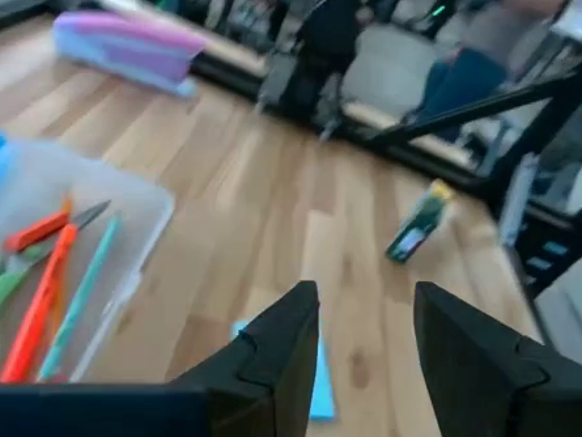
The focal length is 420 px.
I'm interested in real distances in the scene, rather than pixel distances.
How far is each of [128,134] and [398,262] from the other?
332mm

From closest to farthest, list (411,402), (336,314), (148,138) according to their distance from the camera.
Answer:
(411,402) < (336,314) < (148,138)

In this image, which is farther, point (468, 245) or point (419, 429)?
point (468, 245)

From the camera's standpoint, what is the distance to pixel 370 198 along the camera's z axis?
22.45 inches

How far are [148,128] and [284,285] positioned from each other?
0.248 meters

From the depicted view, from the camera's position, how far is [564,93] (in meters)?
0.570

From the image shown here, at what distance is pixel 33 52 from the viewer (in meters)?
0.526

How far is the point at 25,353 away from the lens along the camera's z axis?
267mm

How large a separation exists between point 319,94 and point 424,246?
277 mm

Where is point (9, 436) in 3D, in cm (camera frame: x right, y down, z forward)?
(-2.3, 1.8, 3.6)

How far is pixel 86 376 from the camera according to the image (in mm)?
280

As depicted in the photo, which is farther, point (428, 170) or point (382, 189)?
point (428, 170)

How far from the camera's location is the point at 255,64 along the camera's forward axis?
71.4 cm

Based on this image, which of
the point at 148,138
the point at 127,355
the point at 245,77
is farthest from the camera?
the point at 245,77

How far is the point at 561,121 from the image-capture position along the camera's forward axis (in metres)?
0.593

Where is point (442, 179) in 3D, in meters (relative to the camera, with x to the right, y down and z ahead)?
(0.252, -0.064, 0.681)

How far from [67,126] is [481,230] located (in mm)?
552

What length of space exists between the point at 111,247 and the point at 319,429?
0.216 m

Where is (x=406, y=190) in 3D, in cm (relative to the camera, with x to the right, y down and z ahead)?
(17.3, -4.2, 62.3)

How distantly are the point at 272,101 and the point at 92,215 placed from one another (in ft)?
1.115

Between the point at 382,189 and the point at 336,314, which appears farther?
the point at 382,189

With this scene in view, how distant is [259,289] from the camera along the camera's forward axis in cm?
38.3

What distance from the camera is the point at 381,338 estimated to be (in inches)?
15.43
